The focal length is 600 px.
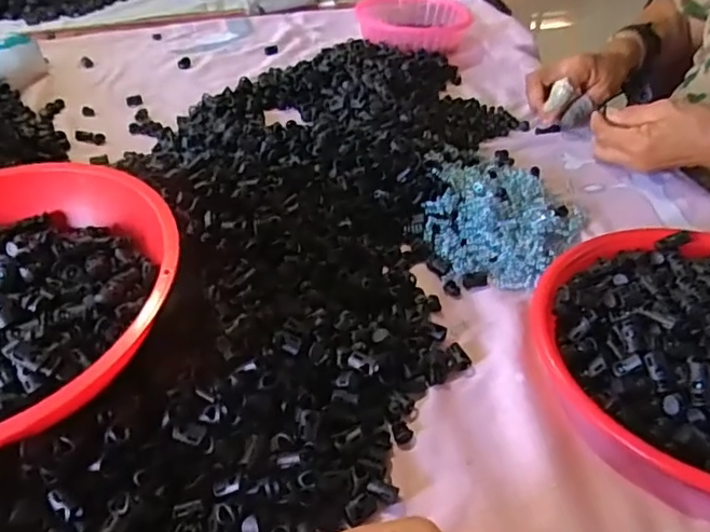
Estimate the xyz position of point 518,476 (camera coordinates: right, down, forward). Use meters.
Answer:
(0.102, 0.132, 0.378)

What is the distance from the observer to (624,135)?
24.70 inches

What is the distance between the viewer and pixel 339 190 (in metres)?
0.56

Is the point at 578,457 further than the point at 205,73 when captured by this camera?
No

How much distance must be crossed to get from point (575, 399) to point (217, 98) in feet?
1.82

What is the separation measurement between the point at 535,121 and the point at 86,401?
60.3 cm

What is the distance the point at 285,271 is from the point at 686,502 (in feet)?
0.99

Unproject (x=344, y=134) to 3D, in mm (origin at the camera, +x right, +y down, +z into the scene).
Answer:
(-10, -130, 602)

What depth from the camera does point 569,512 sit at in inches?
14.12

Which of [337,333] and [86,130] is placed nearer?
[337,333]

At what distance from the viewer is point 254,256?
460 millimetres

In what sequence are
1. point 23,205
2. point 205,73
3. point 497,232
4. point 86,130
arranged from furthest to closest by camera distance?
1. point 205,73
2. point 86,130
3. point 497,232
4. point 23,205

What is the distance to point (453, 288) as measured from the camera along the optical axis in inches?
20.12

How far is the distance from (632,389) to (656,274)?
0.389 feet

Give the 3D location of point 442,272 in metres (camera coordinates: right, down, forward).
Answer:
(0.076, 0.006, 0.525)

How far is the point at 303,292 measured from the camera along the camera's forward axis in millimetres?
460

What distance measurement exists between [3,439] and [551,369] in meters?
0.34

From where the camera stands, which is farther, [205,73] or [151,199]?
[205,73]

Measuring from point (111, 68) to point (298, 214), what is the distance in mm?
535

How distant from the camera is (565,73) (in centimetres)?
71.2

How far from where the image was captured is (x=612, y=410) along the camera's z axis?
1.280 ft

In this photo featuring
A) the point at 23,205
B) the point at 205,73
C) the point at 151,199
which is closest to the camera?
the point at 151,199

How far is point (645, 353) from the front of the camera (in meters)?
0.41
